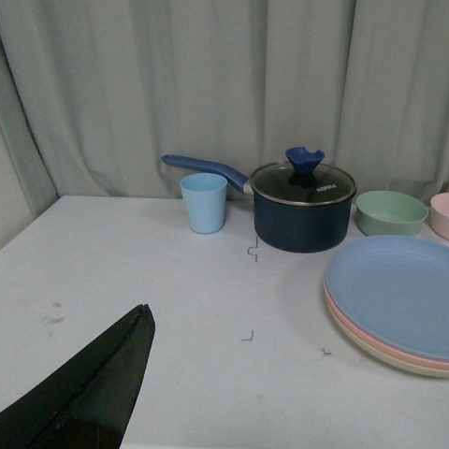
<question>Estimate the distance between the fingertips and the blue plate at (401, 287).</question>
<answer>0.43 metres</answer>
